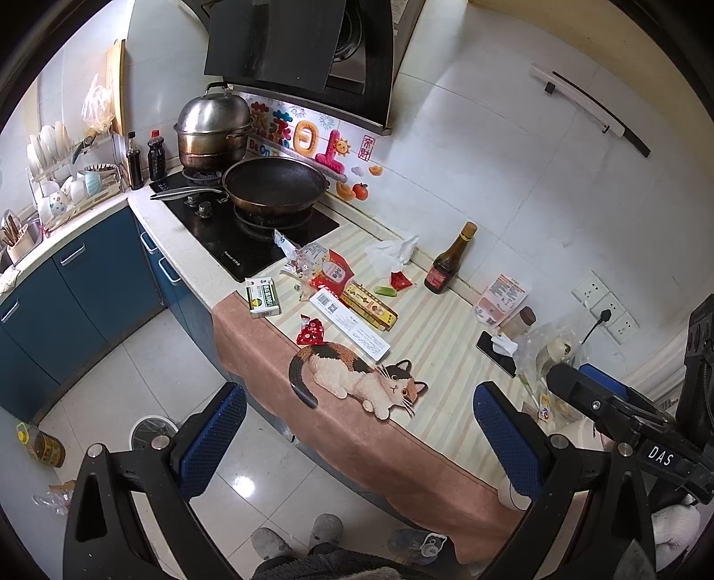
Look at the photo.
With the spot at (x=475, y=506) set to zero depth, the spot at (x=258, y=200) sits at 27.4 centimeters.
The spot at (x=375, y=364) appears at a camera distance of 59.3 centimeters.
The vector from the spot at (x=475, y=506) to the spot at (x=375, y=364) has a length of 40.5 centimeters.
The depth of the spot at (x=158, y=225) is 67.0 centimeters.
The distance between the camera and the spot at (x=198, y=275) comes out to 60.7 centimeters.
